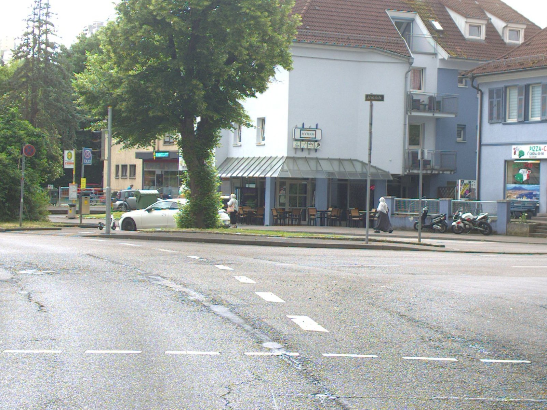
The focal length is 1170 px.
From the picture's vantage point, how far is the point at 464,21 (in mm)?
62743

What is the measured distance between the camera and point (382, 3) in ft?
201

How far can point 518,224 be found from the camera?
159ft

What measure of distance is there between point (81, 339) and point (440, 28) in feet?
171

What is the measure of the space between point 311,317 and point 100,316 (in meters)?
2.46

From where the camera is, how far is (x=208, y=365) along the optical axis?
977 cm

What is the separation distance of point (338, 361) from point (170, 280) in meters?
8.33

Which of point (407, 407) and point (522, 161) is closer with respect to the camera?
point (407, 407)

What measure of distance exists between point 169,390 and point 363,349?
113 inches

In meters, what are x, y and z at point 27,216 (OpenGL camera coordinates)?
(-9.23, -0.42, -43.99)

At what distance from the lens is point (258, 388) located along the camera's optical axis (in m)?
8.74

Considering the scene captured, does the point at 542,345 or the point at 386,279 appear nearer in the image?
the point at 542,345

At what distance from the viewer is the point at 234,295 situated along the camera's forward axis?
646 inches

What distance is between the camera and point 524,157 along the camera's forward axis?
5224 cm

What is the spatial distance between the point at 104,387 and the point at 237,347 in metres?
2.41

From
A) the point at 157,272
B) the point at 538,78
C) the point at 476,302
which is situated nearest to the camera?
the point at 476,302

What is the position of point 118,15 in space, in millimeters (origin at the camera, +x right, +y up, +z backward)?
(-5234, 6356, -39596)

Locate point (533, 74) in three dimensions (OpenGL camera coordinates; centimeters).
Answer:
(1151, 575, -5194)

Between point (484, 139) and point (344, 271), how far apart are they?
40659 mm

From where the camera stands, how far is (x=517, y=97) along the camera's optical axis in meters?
53.3

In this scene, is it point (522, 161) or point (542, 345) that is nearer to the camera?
point (542, 345)

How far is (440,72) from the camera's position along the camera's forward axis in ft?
198

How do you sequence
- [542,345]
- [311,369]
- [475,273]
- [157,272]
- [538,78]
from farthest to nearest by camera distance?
[538,78], [475,273], [157,272], [542,345], [311,369]
